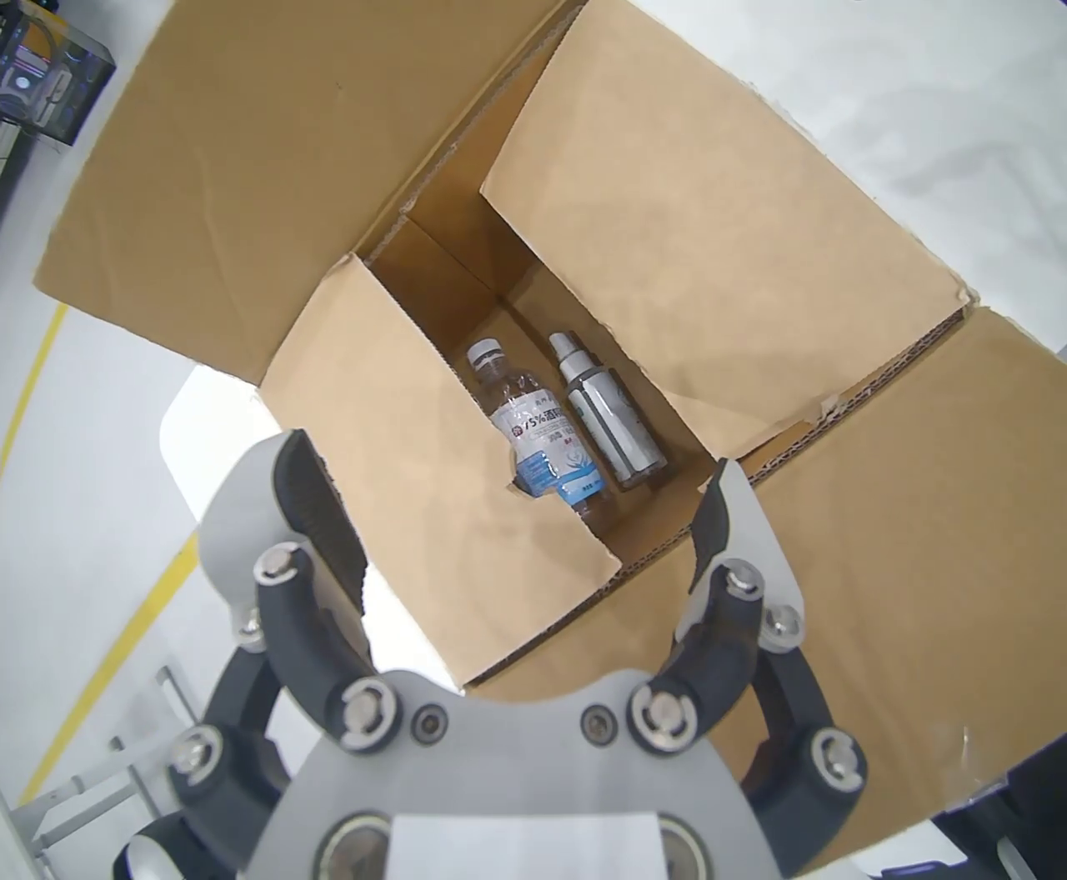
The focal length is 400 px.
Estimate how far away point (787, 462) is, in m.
0.161
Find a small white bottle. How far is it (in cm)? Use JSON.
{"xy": [598, 398], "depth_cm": 31.0}
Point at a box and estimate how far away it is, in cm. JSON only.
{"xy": [650, 212], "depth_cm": 20.0}
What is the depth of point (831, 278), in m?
0.166
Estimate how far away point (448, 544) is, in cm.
21.7
